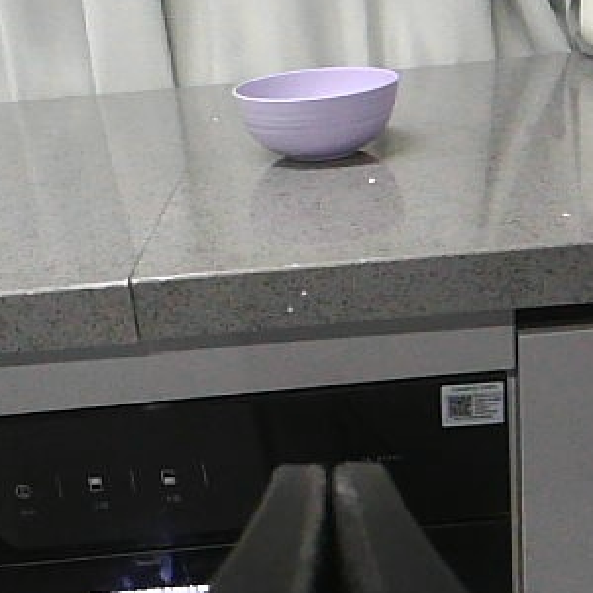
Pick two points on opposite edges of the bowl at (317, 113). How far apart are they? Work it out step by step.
Actual span ~ 11.3 cm
Opposite edges: (242, 113), (389, 113)
Span in pixels = 389 - 242 = 147 px
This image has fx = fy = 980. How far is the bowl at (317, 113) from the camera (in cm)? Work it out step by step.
Distance = focal length * actual span / span in pixels = 980 * 11.3 / 147 = 75.3 cm
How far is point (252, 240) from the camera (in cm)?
61.3
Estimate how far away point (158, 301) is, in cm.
57.0
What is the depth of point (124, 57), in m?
1.147
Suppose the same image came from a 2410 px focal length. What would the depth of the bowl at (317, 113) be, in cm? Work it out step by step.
Distance = focal length * actual span / span in pixels = 2410 * 11.3 / 147 = 185.3 cm
